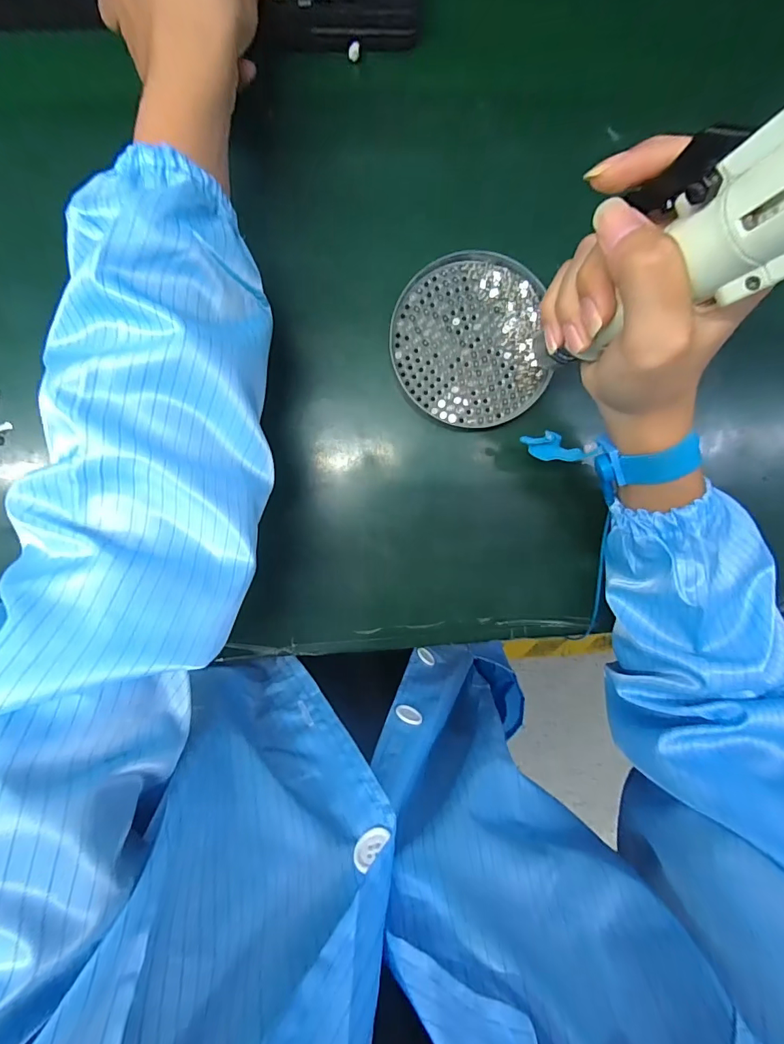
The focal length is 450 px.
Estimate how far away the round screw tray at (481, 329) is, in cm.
31.4
